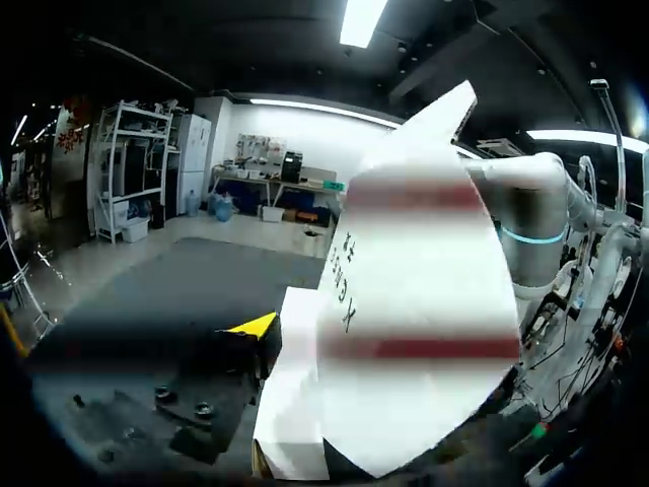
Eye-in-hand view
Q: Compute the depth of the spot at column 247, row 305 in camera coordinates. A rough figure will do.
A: 0.4 meters.
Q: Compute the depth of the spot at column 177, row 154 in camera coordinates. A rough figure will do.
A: 2.9 meters.
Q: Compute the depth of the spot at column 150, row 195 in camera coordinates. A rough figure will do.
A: 2.4 meters.
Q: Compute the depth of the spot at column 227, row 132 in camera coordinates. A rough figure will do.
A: 4.3 meters.
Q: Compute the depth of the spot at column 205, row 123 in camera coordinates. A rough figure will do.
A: 3.4 meters.
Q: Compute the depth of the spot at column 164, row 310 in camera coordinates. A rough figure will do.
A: 0.3 meters.
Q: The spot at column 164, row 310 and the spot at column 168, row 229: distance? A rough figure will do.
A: 3.1 meters.
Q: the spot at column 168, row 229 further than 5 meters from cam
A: No.
